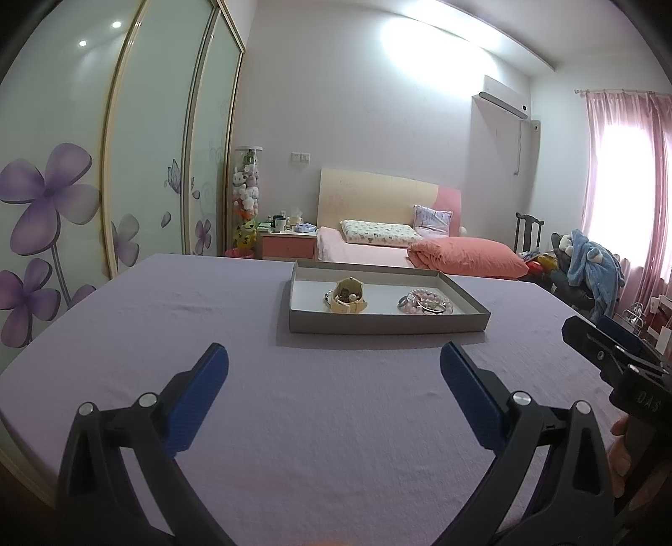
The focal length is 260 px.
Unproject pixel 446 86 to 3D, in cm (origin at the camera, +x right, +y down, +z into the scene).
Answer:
(118.4, -199.3, 201.7)

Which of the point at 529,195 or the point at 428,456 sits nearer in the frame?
the point at 428,456

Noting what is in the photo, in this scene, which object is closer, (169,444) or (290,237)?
(169,444)

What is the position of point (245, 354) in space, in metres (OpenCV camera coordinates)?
(-0.107, 0.097, 0.286)

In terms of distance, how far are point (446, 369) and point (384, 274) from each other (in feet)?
1.477

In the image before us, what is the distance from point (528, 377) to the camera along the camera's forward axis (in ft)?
0.868

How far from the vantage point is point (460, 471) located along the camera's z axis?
0.153 m

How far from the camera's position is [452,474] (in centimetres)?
15.2

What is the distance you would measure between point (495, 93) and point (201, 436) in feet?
11.070

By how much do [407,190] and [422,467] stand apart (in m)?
2.460

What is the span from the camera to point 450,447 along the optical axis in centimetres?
18.1

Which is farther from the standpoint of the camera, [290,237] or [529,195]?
[529,195]

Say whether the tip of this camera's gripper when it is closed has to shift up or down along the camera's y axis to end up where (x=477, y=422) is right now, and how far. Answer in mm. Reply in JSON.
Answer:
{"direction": "down", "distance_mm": 17}

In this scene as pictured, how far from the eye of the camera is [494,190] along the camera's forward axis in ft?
8.106

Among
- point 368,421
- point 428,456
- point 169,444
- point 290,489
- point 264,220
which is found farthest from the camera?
point 264,220

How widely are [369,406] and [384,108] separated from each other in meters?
2.572

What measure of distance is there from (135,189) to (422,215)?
227.5 centimetres

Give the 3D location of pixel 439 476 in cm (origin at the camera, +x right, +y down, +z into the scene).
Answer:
(8.7, 16.9, 15.3)

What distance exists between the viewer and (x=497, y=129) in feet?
7.274

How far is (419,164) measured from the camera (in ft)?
7.579

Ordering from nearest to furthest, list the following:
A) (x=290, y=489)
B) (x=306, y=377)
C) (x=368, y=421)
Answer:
1. (x=290, y=489)
2. (x=368, y=421)
3. (x=306, y=377)

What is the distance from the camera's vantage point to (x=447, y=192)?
237.7cm

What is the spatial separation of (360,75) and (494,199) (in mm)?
1998

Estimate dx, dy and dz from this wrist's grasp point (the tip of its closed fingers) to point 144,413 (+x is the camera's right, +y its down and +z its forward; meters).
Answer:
(-0.058, 0.008, -0.077)

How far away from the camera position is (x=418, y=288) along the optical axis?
0.538 metres

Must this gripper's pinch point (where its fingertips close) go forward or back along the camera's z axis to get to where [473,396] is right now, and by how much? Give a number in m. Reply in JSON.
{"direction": "back", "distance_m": 0.055}

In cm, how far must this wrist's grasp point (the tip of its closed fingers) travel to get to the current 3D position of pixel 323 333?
22.3
